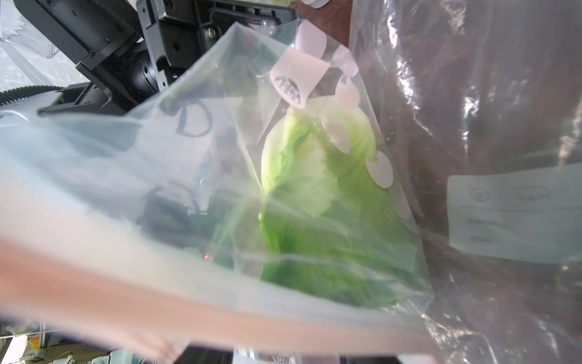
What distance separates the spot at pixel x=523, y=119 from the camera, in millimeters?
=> I'd say 129 millimeters.
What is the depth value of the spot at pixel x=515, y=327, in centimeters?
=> About 11.6 centimeters.
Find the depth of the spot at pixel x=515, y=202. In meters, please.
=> Looks like 0.125 meters.
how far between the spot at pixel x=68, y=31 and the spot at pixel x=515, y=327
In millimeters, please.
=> Close to 385 millimeters.
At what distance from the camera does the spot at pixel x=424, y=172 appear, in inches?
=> Maybe 6.6 inches.
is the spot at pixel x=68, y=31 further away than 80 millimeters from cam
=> yes
